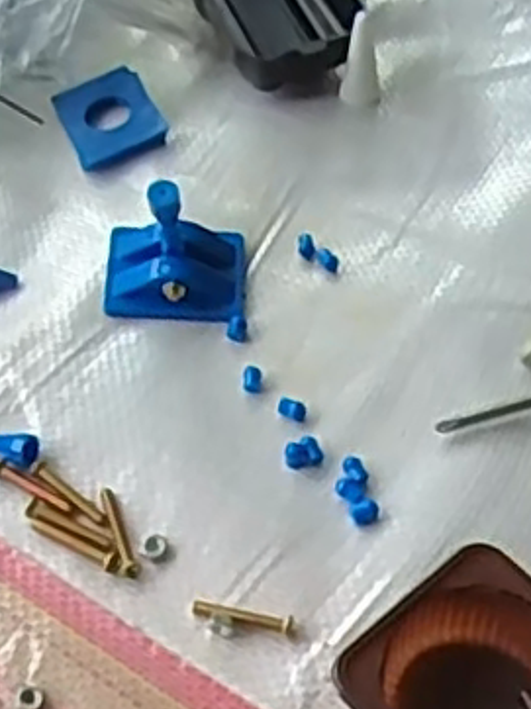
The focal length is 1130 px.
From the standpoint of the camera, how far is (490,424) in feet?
1.087

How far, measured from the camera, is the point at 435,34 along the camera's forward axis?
443 millimetres

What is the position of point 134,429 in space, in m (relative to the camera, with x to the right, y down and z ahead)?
(-0.038, 0.022, 0.332)

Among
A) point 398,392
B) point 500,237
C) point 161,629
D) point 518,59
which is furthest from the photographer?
point 518,59

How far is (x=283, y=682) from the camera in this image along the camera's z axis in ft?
0.948

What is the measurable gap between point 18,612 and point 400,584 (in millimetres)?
100

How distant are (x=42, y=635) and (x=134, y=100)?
20.5 cm

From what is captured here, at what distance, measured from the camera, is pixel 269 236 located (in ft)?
1.245

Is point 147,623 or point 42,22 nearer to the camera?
point 147,623

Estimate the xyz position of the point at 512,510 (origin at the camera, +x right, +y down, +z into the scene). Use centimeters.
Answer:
(6.6, 4.2, 32.0)

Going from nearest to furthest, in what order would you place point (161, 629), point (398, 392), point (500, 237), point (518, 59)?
point (161, 629) → point (398, 392) → point (500, 237) → point (518, 59)

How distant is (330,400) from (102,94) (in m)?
0.154

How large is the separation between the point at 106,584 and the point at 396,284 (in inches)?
5.30

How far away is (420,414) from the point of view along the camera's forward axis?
0.337 m

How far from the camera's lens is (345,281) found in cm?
36.9

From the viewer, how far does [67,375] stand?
1.126ft

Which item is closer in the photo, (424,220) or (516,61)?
(424,220)

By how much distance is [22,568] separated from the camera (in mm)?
305

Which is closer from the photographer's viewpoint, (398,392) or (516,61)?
(398,392)

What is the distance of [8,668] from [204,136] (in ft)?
0.668

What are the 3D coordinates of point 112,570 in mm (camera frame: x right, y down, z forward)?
(-41, 57, 306)

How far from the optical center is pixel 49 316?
1.172 feet

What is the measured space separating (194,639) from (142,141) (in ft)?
0.590
